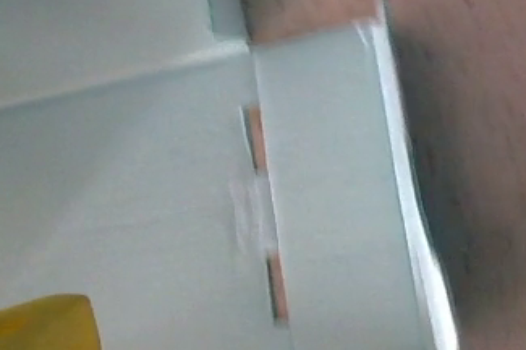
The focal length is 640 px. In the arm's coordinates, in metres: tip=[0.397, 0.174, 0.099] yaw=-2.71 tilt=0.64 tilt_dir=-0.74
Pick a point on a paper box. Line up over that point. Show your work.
Paper box: at (68, 101)
Spot straight below the gripper: (440, 253)
Gap right in the image ≈ -0.127 m
Gap up in the image ≈ 0.046 m
Image right, in the arm's axes = (cos(yaw), sin(yaw)) = (cos(-2.71), sin(-2.71)) = (-0.908, -0.418)
Image up, in the arm's axes = (-sin(yaw), cos(yaw)) = (0.418, -0.908)
Move = gap right × image right + gap up × image up = -0.127 × (-0.908, -0.418) + 0.046 × (0.418, -0.908) = (0.135, 0.011) m
Target = tip + move = (0.397, 0.174) + (0.135, 0.011) = (0.532, 0.185) m
Length of the move = √(0.135² + 0.011²) = 0.135 m
Already lined up (within 0.02 m)? 0.135 ≥ 0.02, so no
